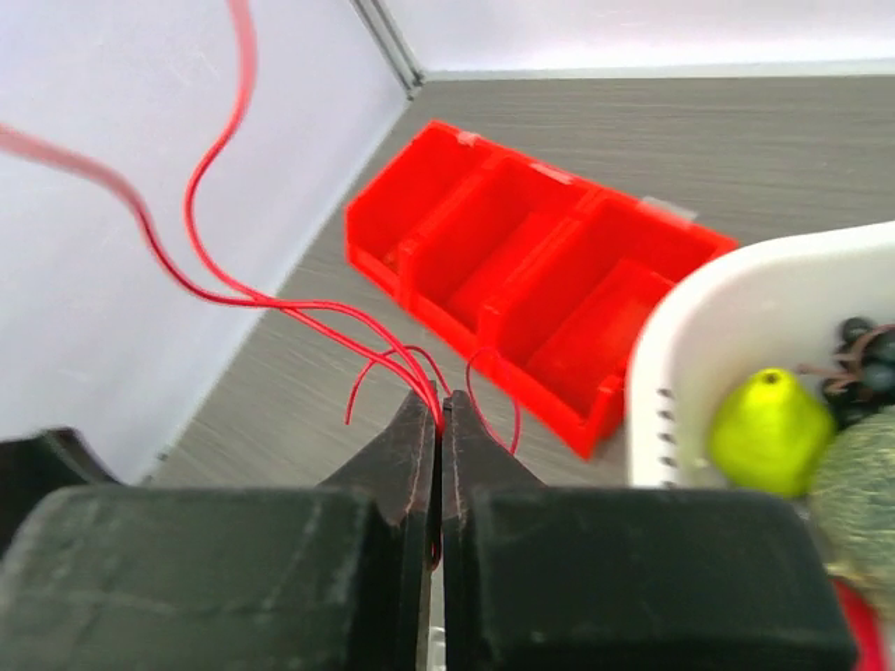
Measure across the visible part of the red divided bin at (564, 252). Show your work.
Actual span ≈ 17.9 cm
Edges: (459, 353), (574, 176)
Span in pixels = √((574 − 459)² + (353 − 176)²) = 211 px
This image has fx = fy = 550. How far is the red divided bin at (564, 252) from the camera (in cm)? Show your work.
Depth = focal length × actual span / span in pixels = 550 × 17.9 / 211 = 46.7 cm
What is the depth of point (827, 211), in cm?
43.4
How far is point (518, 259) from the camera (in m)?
0.546
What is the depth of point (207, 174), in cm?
65.5
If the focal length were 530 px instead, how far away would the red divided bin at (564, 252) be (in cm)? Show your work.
Depth = focal length × actual span / span in pixels = 530 × 17.9 / 211 = 45.0 cm
